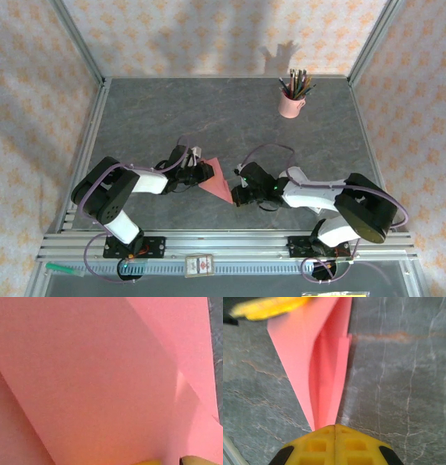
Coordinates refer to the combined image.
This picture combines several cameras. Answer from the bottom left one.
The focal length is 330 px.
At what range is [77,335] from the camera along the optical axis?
0.073 m

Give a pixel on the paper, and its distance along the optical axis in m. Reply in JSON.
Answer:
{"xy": [65, 361], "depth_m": 0.073}

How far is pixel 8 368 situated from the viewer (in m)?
0.068

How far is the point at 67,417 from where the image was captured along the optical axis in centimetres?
7.6

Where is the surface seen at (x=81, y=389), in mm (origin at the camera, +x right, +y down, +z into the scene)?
(-6, 2, 76)

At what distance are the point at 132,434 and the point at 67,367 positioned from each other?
2.5 centimetres

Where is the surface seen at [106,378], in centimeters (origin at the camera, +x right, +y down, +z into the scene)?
(-0.1, -0.1, 7.9)

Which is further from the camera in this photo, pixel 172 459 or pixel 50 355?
pixel 172 459

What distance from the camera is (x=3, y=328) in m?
0.066

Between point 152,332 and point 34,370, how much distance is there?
33 mm

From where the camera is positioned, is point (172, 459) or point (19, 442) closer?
point (19, 442)

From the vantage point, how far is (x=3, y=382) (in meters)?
0.071

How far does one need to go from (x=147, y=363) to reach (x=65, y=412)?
24 mm

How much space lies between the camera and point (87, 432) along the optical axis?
7.9 centimetres

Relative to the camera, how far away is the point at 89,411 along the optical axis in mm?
78

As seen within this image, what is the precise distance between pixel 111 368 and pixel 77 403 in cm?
1.1

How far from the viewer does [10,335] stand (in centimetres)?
6.7
